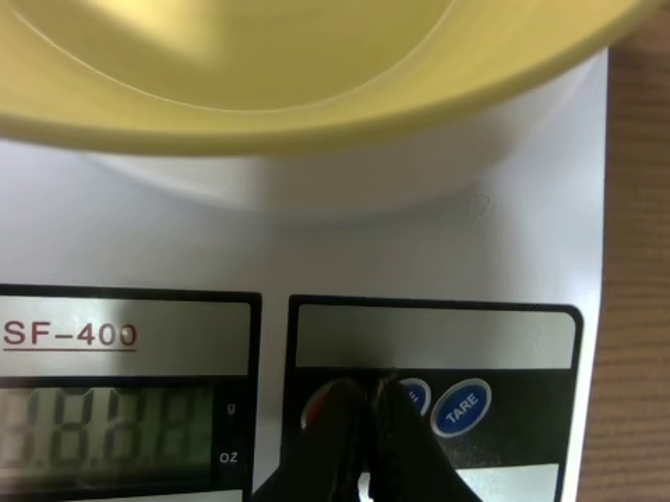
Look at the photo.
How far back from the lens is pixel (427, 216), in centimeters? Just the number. 9.7
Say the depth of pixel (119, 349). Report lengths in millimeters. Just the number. 89
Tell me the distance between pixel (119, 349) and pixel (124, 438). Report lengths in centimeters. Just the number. 1.8
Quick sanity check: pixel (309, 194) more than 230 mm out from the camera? Nope.
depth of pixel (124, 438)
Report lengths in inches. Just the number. 3.6
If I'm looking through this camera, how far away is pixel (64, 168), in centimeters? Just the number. 8.9
